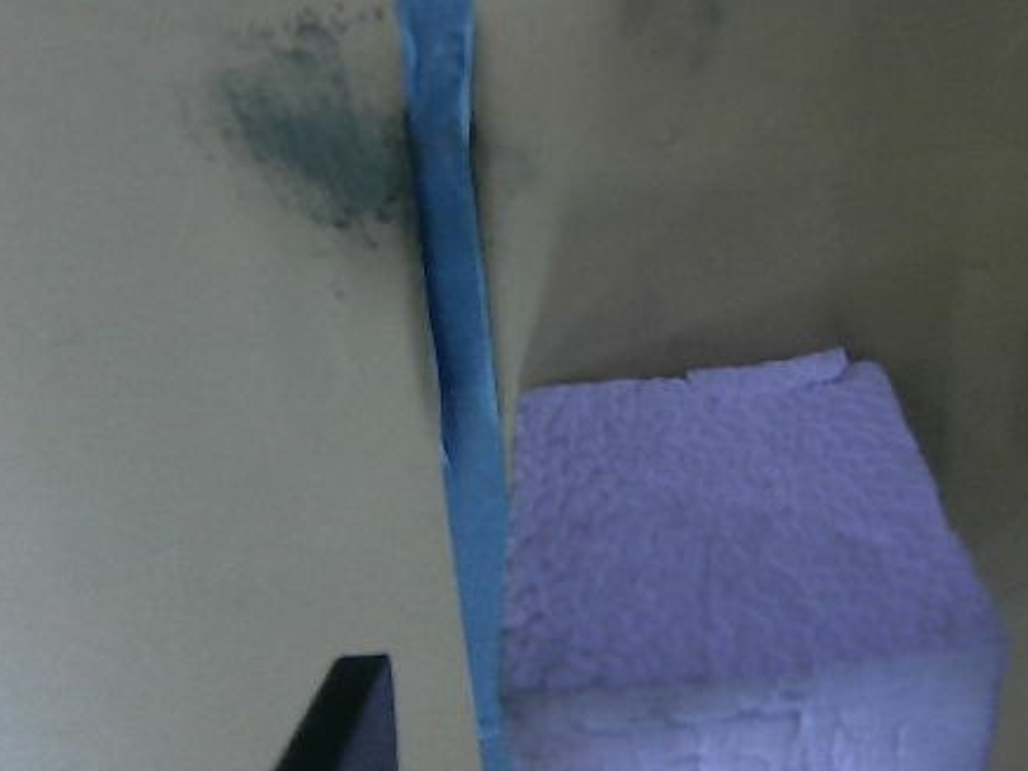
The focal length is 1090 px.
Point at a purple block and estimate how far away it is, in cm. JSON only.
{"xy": [755, 644], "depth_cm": 12.4}
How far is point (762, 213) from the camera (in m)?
0.160
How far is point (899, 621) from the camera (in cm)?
12.4
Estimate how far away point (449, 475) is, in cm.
18.0
